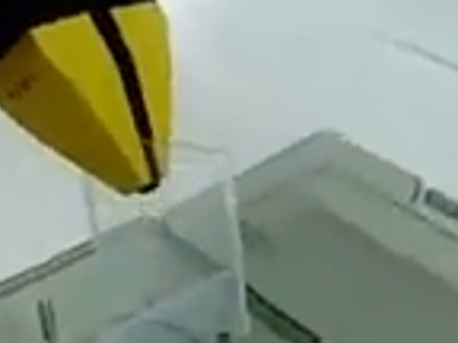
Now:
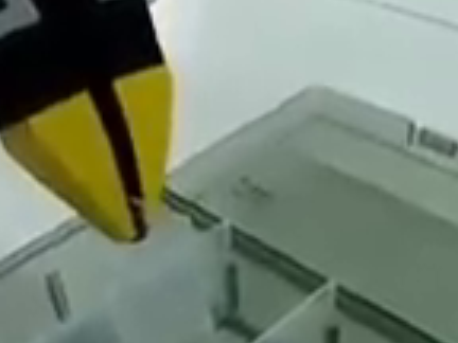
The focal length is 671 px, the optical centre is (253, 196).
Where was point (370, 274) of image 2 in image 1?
[364, 339]
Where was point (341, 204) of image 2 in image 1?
[342, 259]
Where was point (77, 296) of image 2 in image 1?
[67, 326]
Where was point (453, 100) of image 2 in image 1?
out of view
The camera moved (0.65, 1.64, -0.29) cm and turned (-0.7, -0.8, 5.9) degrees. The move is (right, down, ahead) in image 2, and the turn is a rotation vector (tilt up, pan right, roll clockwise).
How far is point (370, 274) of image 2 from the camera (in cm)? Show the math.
Same point in image 1: (364, 339)
Lens distortion: small
Corrected for the turn = (364, 339) rotated by (0.7, 0.8, -5.9) degrees = (387, 318)
Shift in y = 318 - 274 = 44 px
Pixels from centre = 318 - 196 = 122 px
Depth = (focal length × move down - pixels from centre × move ahead) / shift = (671 × 1.64 - 122 × (-0.29)) / 44 = (1100.44 - (-35.38)) / 44 = 1135.82 / 44 = 25.8 cm
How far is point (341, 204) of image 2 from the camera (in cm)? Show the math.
Same point in image 1: (342, 259)
Lens distortion: small
Corrected for the turn = (342, 259) rotated by (0.7, 0.8, -5.9) degrees = (357, 241)
Shift in y = 241 - 204 = 37 px
Pixels from centre = 241 - 196 = 45 px
Depth = (focal length × move down - pixels from centre × move ahead) / shift = (671 × 1.64 - 45 × (-0.29)) / 37 = (1100.44 - (-13.05)) / 37 = 1113.49 / 37 = 30.1 cm
